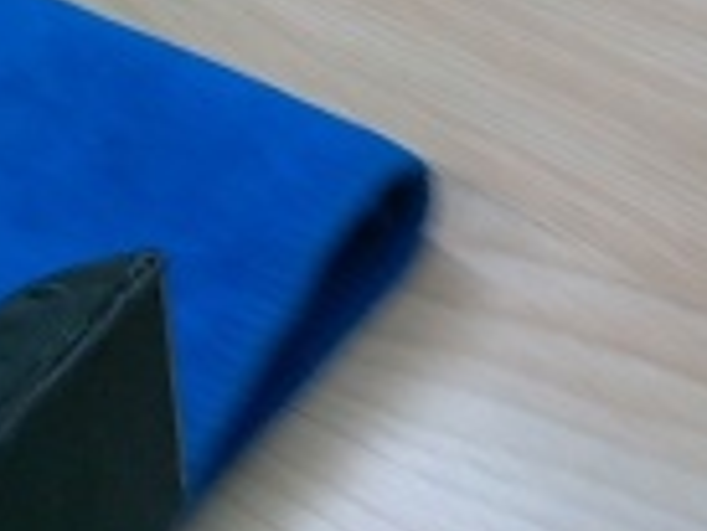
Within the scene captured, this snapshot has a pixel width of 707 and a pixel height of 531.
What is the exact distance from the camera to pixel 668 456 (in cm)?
17.7

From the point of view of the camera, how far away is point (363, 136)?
0.200 meters

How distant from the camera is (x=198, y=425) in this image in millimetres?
187

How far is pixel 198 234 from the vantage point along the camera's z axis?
205mm

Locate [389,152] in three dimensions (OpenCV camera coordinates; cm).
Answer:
(0.7, -2.0, 19.7)

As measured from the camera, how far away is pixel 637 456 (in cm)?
17.9

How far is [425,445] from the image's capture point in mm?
190

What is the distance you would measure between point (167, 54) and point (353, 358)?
7.5cm

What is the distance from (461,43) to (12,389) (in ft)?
0.621

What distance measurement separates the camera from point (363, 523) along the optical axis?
184mm

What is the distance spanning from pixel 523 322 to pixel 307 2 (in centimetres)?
11.1

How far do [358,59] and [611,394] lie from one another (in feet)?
0.346

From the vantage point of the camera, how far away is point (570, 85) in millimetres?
235

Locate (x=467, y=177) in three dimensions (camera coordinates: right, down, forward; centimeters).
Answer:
(2.4, -1.8, 22.5)

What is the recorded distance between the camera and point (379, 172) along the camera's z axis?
195 mm

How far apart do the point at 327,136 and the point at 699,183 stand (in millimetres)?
72

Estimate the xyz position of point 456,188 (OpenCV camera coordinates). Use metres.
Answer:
(0.021, -0.016, 0.224)
